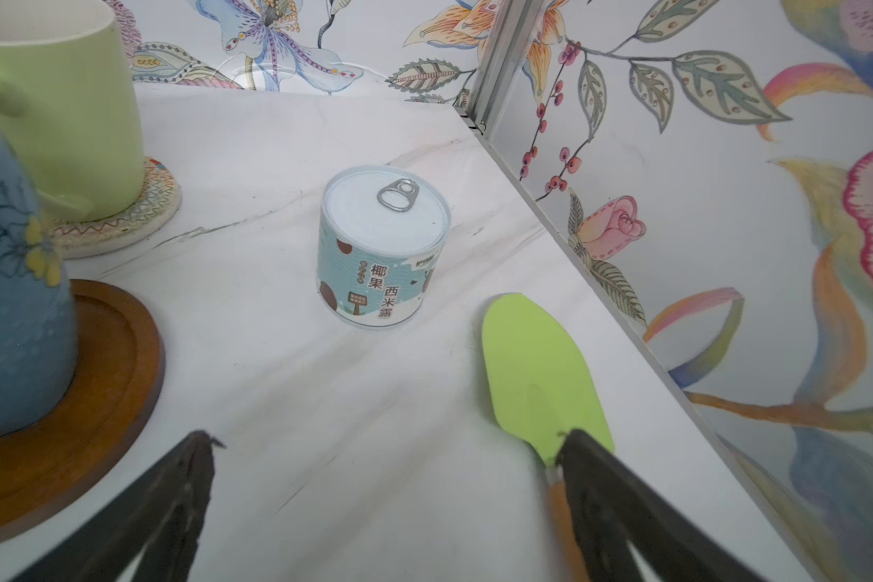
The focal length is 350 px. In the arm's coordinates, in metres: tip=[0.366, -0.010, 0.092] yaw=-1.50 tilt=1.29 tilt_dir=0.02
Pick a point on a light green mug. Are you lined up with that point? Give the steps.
Light green mug: pixel (15, 46)
Going straight down, the gripper lands at: (346, 526)
Gap right in the picture ~ -0.161 m
Gap up in the picture ~ 0.130 m
Picture right, in the arm's axes = (cos(yaw), sin(yaw)) = (cos(-1.50), sin(-1.50)) = (0.071, -0.997)
Picture up, in the arm's axes = (-sin(yaw), cos(yaw)) = (0.997, 0.071)
Move = gap right * picture right + gap up * picture up = -0.161 * (0.071, -0.997) + 0.130 * (0.997, 0.071) = (0.118, 0.170) m
Target = tip + move = (0.366, -0.010) + (0.118, 0.170) = (0.484, 0.160) m
Distance to move = sqrt(0.118**2 + 0.170**2) = 0.207 m
Lined up (within 0.02 m)? 0.207 >= 0.02, so no
